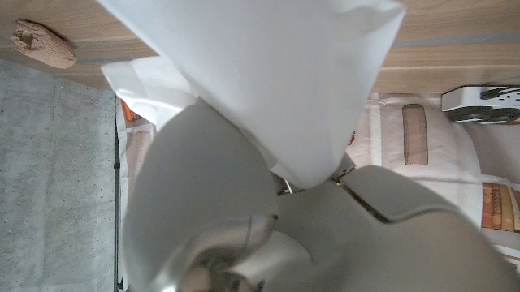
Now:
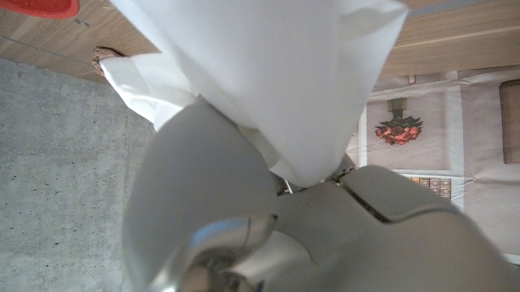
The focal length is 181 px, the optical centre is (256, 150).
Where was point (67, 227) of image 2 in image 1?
out of view
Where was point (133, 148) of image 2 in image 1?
[62, 146]
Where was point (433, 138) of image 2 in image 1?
[362, 144]
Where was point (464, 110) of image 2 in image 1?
[382, 124]
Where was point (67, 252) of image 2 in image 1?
out of view
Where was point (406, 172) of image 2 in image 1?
hidden
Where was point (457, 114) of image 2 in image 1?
[378, 127]
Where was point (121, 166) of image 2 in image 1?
[43, 168]
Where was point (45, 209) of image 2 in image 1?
out of view
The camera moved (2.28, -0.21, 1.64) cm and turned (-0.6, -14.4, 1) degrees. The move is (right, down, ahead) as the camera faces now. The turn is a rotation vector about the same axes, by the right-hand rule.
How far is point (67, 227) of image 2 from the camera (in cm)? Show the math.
In image 1: out of view, so can't triangulate
Depth ≈ 71.4 cm
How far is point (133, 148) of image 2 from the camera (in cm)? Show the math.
In image 1: (62, 146)
Lens distortion: small
Without the rotation = (62, 146) rotated by (0.6, 14.4, -1) degrees = (140, 147)
Shift in x = 140 - 133 = 7 px, too small to triangulate
Depth ≈ 88.1 cm
